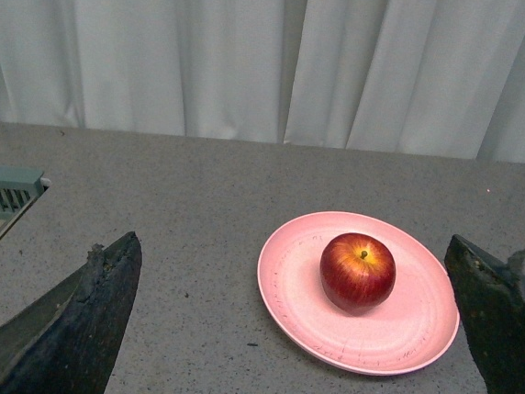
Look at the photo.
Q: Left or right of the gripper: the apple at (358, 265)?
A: Right
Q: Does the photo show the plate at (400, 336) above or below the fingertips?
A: Below
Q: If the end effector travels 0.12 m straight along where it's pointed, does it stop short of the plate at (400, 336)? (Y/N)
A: Y
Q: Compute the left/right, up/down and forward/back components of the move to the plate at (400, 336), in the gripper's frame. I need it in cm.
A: Right 14.2 cm, down 26.8 cm, forward 17.0 cm
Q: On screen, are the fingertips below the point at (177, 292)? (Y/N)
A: N
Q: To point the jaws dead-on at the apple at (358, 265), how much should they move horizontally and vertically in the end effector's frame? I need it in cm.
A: Right 9.4 cm, down 19.5 cm
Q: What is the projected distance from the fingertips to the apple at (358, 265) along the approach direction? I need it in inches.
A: 7.8 in
